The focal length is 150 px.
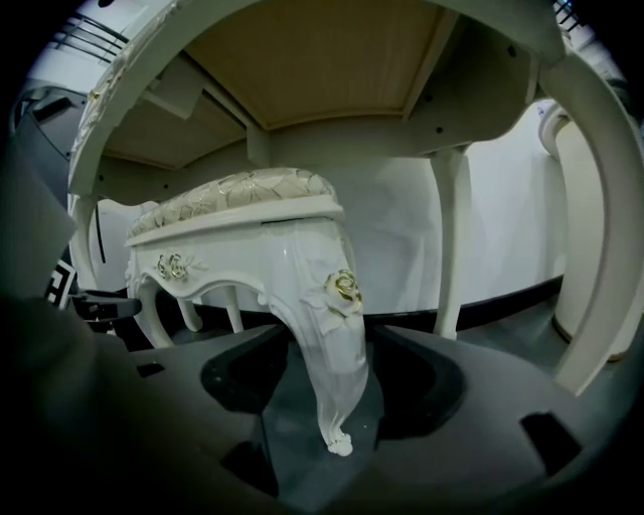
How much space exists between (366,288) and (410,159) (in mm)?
405

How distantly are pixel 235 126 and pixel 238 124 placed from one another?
10 millimetres

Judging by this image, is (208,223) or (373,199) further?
(373,199)

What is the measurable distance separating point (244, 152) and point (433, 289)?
2.150 ft

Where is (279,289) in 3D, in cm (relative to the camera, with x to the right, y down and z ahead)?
(-3.0, 2.3, 9.6)

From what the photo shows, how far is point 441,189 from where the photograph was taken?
0.938 ft

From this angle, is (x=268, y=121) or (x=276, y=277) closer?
(x=276, y=277)

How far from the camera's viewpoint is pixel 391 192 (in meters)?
0.393

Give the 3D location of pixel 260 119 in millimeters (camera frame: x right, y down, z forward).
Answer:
(-135, -282, 240)

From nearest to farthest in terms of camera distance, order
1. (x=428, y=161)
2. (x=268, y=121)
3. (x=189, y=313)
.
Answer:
(x=268, y=121) < (x=428, y=161) < (x=189, y=313)

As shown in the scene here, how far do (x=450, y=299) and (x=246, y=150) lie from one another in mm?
629

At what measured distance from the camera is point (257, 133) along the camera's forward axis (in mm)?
264

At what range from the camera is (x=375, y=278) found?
1.434 ft

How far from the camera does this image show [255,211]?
0.299 feet

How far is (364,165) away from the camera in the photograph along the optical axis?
0.389 m

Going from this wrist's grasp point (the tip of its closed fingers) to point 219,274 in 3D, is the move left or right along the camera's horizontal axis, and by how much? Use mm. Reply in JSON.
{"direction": "left", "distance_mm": 79}

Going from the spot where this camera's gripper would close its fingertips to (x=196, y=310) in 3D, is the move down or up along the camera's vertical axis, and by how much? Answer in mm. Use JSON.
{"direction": "down", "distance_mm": 197}

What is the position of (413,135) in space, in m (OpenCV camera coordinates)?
(0.191, -0.259, 0.253)

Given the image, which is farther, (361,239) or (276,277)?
(361,239)

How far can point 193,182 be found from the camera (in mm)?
352

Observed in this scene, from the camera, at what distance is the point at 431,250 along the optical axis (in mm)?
399

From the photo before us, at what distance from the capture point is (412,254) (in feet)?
1.349

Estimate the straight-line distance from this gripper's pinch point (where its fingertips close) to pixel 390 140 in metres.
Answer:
0.366

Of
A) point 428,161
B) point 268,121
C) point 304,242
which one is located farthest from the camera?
point 428,161

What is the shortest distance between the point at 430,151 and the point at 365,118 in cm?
16.1

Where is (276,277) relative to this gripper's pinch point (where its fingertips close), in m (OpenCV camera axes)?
(-0.025, -0.038, -0.010)

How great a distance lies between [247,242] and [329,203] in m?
0.062
